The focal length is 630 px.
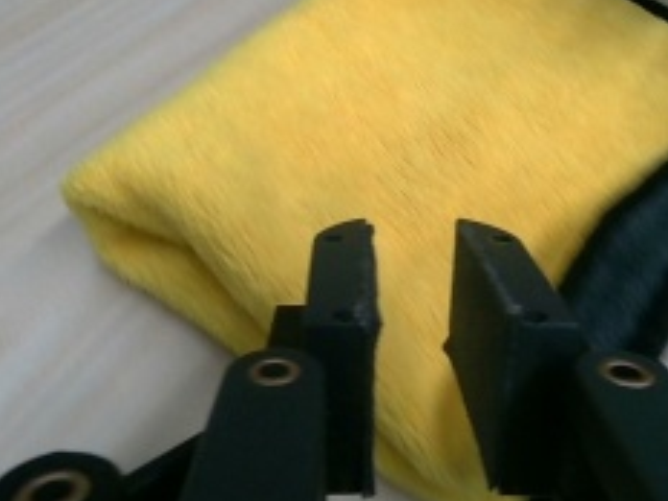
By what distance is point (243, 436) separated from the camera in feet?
0.211

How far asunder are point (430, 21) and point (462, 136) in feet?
0.156

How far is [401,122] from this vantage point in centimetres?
18.9

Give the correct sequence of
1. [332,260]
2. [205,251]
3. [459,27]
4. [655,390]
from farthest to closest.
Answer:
[459,27], [205,251], [332,260], [655,390]

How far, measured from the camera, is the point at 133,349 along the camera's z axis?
0.162 meters

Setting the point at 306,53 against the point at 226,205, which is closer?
the point at 226,205

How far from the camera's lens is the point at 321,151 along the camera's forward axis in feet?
0.586

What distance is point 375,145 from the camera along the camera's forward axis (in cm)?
18.4

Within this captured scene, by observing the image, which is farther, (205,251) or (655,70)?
(655,70)

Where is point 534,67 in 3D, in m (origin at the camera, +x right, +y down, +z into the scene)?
(0.067, -0.061, 0.206)

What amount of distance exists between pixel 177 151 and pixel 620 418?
0.127m

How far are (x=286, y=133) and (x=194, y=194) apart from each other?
0.038 m

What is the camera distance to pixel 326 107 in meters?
0.187

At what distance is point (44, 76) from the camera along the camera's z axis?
0.658ft

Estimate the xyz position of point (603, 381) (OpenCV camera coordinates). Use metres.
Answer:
(0.030, 0.014, 0.068)

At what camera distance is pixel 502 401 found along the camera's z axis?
75 mm

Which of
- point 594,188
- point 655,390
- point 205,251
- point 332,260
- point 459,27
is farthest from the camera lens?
point 459,27

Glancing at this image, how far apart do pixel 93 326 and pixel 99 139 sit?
0.061 metres

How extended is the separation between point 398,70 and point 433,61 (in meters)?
0.013

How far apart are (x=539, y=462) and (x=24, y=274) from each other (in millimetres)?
142

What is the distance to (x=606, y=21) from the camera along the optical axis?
21.8 cm

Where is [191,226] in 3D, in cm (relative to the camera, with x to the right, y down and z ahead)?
(-3.4, -0.6, 14.9)
